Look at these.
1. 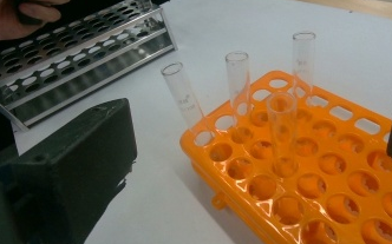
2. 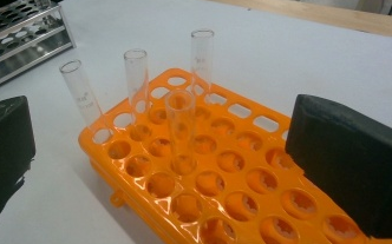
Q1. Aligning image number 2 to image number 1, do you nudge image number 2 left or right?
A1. Right

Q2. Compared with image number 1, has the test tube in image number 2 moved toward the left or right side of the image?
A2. Left

